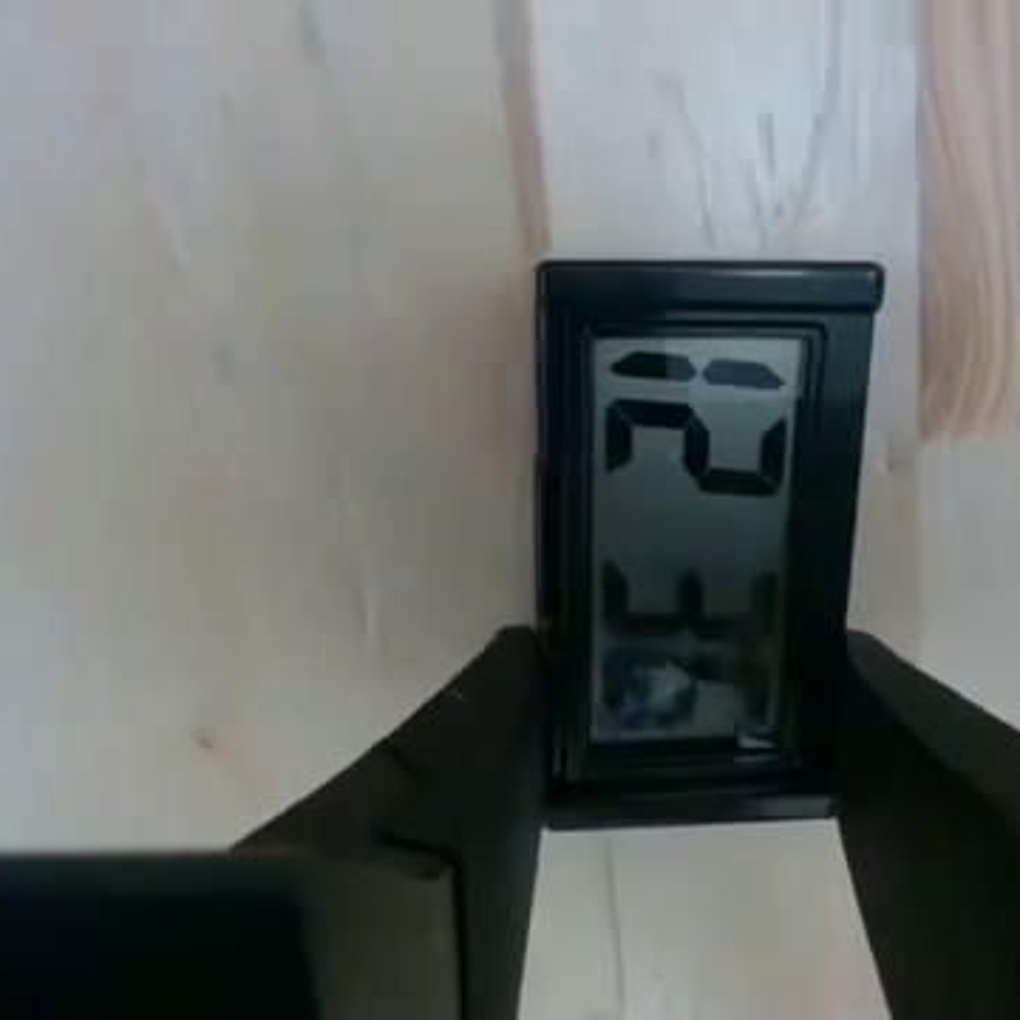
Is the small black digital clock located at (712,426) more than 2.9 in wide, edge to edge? No.
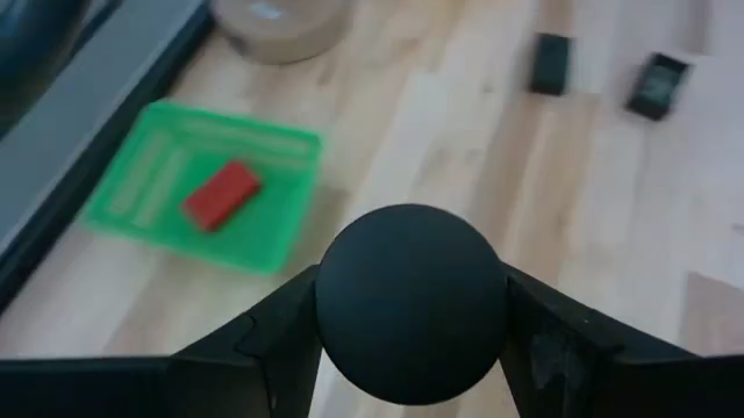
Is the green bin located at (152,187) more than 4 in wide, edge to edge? Yes.
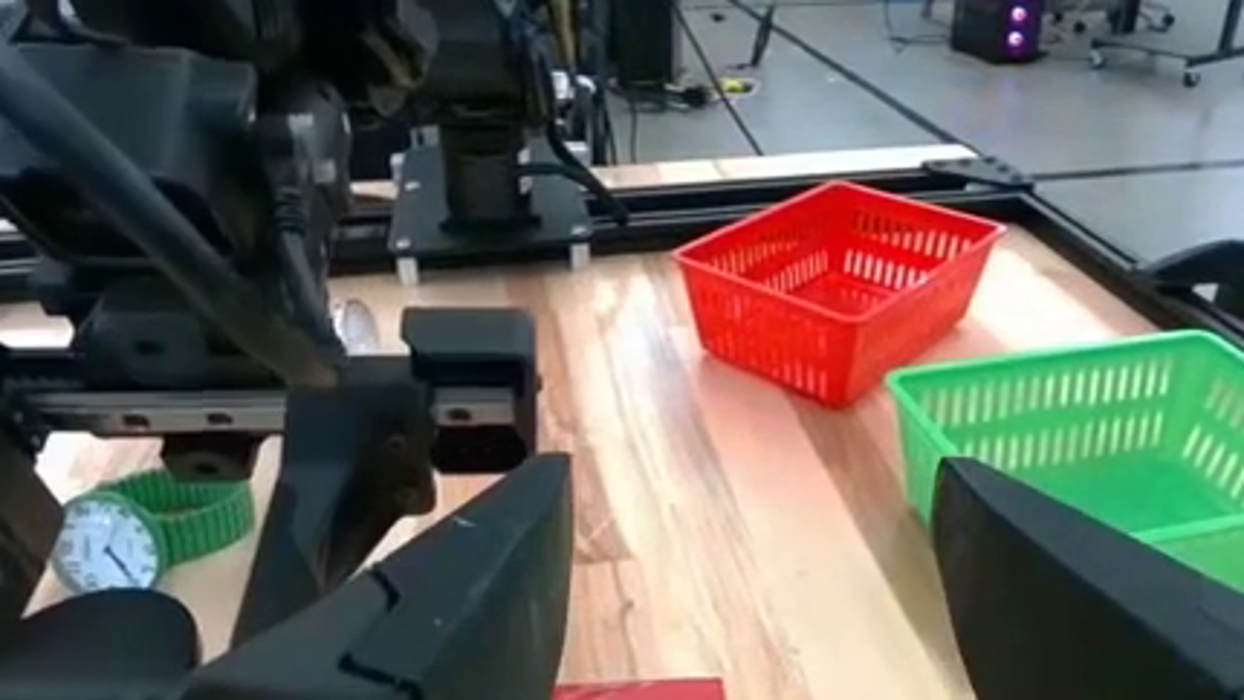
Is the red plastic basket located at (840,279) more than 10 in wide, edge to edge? No.
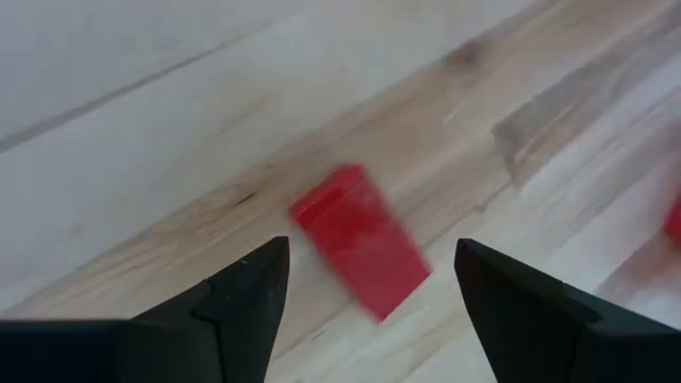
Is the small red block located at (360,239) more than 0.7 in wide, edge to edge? Yes.
